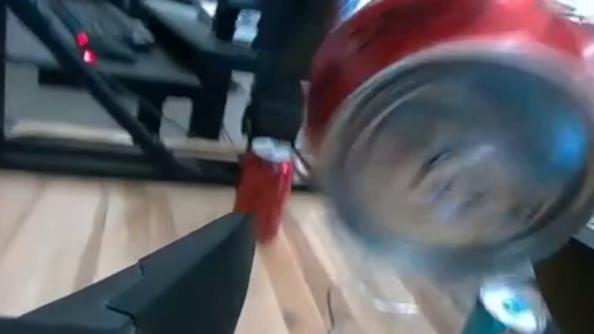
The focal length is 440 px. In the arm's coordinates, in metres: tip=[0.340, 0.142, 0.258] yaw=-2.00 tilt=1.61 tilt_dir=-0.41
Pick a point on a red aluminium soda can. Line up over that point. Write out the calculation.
Red aluminium soda can: at (262, 194)
Where the gripper would land: below the image
Gap right in the image ≈ -0.079 m
Gap up in the image ≈ 0.403 m
Image right, in the arm's axes = (cos(yaw), sin(yaw)) = (cos(-2.00), sin(-2.00)) = (-0.416, -0.909)
Image up, in the arm's axes = (-sin(yaw), cos(yaw)) = (0.909, -0.416)
Move = gap right · image right + gap up · image up = -0.079 · (-0.416, -0.909) + 0.403 · (0.909, -0.416) = (0.399, -0.096) m
Target = tip + move = (0.340, 0.142) + (0.399, -0.096) = (0.739, 0.046) m
Distance to move = √(0.399² + (-0.096)²) = 0.410 m
Lined up to begin with (within 0.02 m)? 0.410 ≥ 0.02, so no
